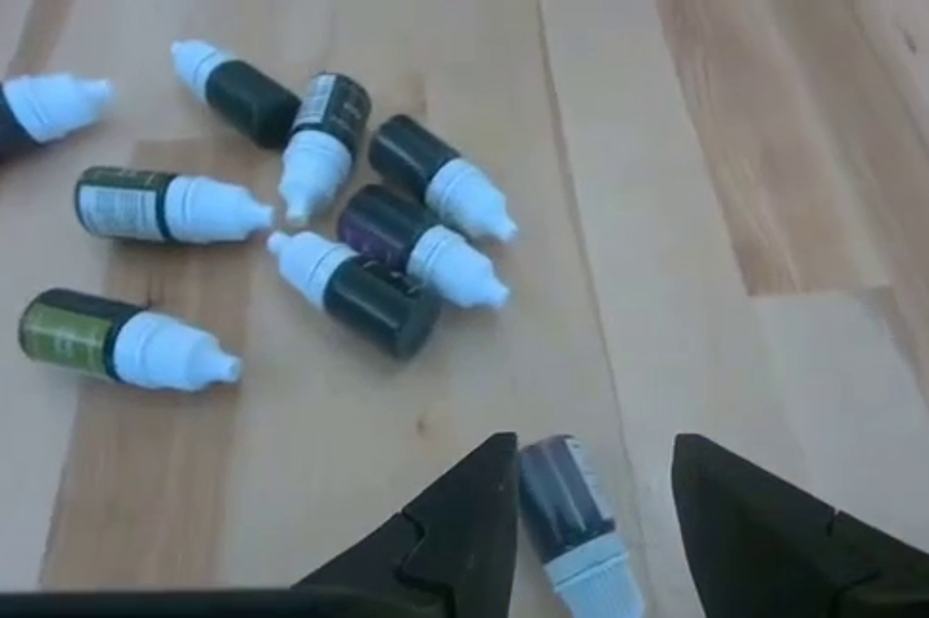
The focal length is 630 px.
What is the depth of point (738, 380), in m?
0.165
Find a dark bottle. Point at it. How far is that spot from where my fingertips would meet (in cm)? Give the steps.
Where the fingertips would meet: at (597, 456), depth ≈ 10.9 cm
Dark bottle: at (242, 95), depth ≈ 17.8 cm
Forward = object depth − fingertip depth = 17.8 − 10.9 = 6.9 cm
Right of the fingertips ≈ -9.5 cm
Down from the fingertips ≈ -9.2 cm
Distance = √(forward² + right² + down²) = √(6.9² + (-9.5)² + (-9.2)²) = 14.9 cm
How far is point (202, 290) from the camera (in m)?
0.168
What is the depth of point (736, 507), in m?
0.079
